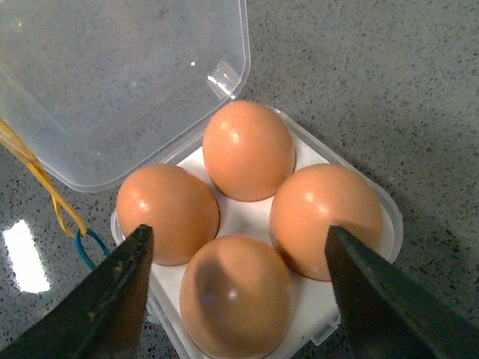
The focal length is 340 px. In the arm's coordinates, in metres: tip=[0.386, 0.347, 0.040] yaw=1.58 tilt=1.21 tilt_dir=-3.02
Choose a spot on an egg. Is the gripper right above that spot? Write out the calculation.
Egg: at (232, 299)
Where the gripper would land: (243, 257)
Error right in the picture ~ -0.004 m
Error up in the picture ~ -0.013 m
Picture right, in the arm's axes = (cos(yaw), sin(yaw)) = (cos(1.58), sin(1.58)) = (-0.009, 1.000)
Picture up, in the arm's axes = (-sin(yaw), cos(yaw)) = (-1.000, -0.009)
Move = error right * picture right + error up * picture up = -0.004 * (-0.009, 1.000) + (-0.013) * (-1.000, -0.009) = (0.013, -0.004) m
New position = tip + move = (0.386, 0.347) + (0.013, -0.004) = (0.399, 0.343) m
Distance to move = sqrt(0.013**2 + (-0.004)**2) = 0.014 m
Lined up (within 0.02 m)? 0.014 < 0.02, so yes
